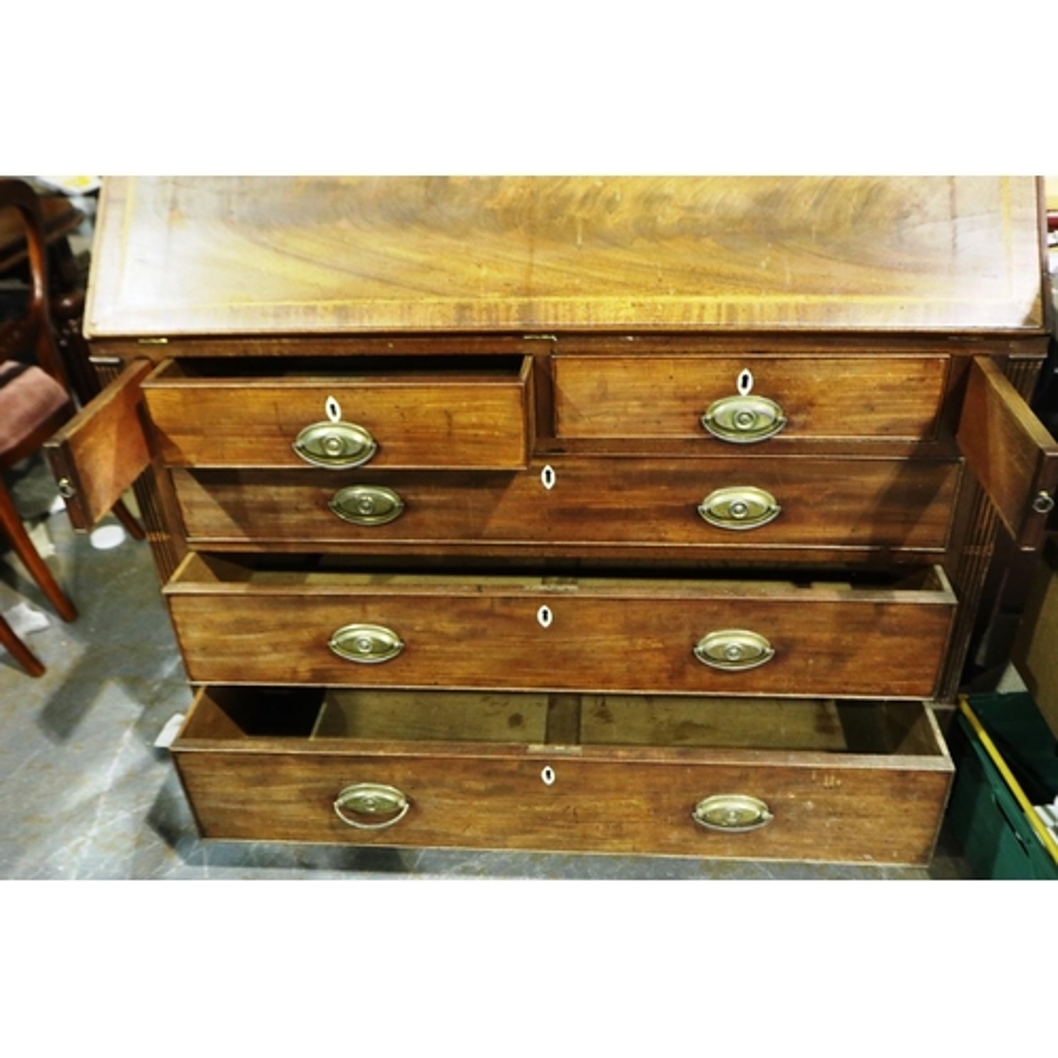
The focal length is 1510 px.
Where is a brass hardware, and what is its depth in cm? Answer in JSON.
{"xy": [335, 445], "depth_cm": 169.8}
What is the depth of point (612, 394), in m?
1.702
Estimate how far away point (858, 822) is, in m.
1.862
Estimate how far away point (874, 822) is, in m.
1.856
